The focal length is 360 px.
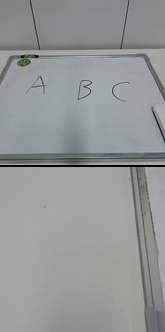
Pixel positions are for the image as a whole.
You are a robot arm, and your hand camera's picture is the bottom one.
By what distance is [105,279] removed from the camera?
0.394m

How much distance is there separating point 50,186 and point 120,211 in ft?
0.347

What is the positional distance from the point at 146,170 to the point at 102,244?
129 millimetres

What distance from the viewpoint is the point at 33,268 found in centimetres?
42.0

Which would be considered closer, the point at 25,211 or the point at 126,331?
the point at 126,331

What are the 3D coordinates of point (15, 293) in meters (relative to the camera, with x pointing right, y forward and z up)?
(-0.072, 0.404, -0.048)

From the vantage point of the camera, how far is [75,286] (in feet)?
1.300

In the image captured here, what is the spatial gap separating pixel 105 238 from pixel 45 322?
120mm

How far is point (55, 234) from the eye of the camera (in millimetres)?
444

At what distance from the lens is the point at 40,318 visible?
380 mm

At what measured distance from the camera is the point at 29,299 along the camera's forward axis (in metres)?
0.397

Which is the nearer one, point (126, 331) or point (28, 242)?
point (126, 331)

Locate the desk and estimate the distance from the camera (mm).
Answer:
[24,250], 438 mm

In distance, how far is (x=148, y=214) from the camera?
1.428ft

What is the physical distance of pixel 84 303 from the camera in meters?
0.381

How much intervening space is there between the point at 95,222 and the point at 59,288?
0.097 meters

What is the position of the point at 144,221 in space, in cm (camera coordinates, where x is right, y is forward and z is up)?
(7.4, 43.0, 3.4)
